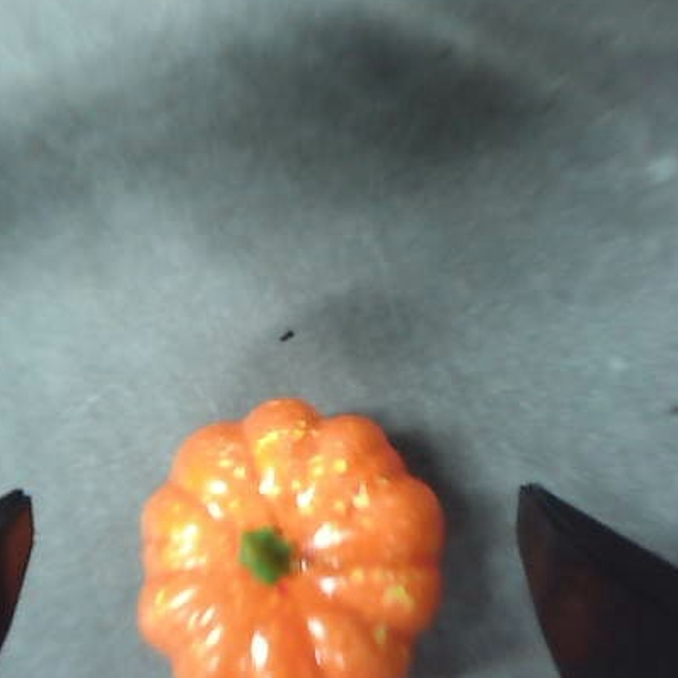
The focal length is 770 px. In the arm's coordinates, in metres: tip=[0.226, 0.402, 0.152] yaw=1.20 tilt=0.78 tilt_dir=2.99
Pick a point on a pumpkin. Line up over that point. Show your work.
Pumpkin: pixel (292, 559)
Where the gripper would land: (332, 556)
Error right in the picture ~ -0.009 m
Error up in the picture ~ 0.000 m
Picture right, in the arm's axes = (cos(yaw), sin(yaw)) = (cos(1.20), sin(1.20)) = (0.362, 0.932)
Picture up, in the arm's axes = (-sin(yaw), cos(yaw)) = (-0.932, 0.362)
Move = error right * picture right + error up * picture up = -0.009 * (0.362, 0.932) + 0.000 * (-0.932, 0.362) = (-0.003, -0.008) m
Target = tip + move = (0.226, 0.402) + (-0.003, -0.008) = (0.223, 0.394) m
Length of the move = sqrt((-0.003)**2 + (-0.008)**2) = 0.009 m
Lined up before moving (within 0.02 m)? 0.009 < 0.02, so yes
